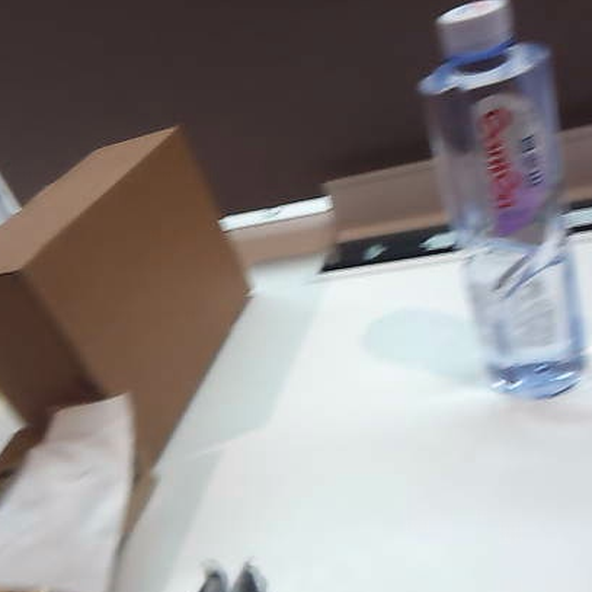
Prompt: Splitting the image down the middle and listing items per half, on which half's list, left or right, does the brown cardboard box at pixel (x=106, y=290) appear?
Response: left

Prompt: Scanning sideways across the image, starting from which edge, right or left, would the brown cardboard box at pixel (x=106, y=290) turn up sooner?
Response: left

